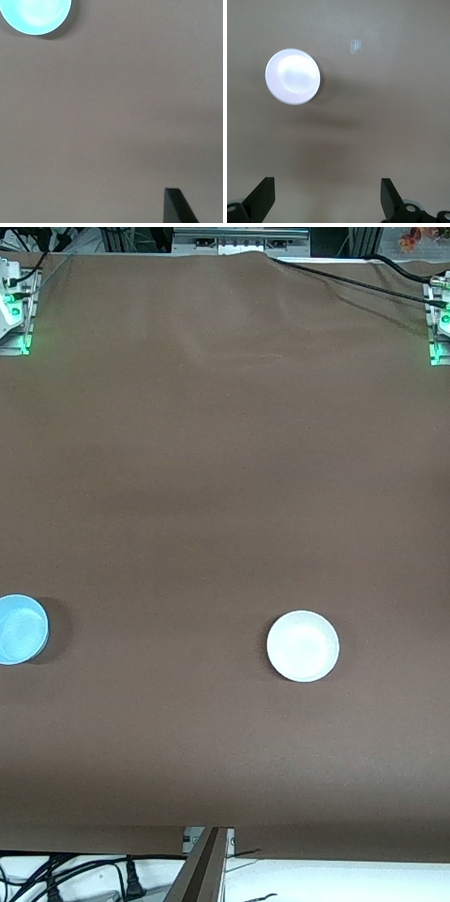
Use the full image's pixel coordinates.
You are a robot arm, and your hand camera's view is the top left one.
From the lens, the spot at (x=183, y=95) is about 57.2 centimetres away.
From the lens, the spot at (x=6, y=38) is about 53.7 centimetres away.
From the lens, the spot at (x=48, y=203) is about 62.2 centimetres away.
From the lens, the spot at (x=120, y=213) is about 63.0 centimetres away.
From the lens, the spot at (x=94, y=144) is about 59.2 centimetres away.
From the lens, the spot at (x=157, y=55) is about 55.2 centimetres away.
